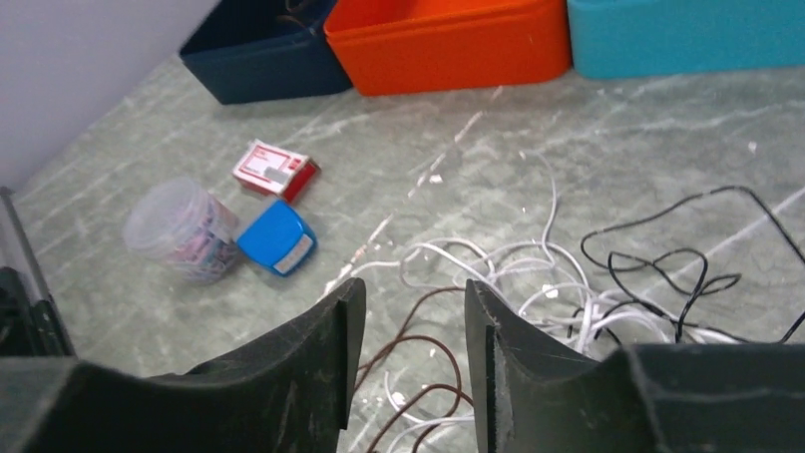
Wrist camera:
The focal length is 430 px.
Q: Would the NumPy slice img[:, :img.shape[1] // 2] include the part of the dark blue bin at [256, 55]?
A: yes
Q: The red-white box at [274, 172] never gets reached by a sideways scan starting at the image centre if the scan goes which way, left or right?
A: right
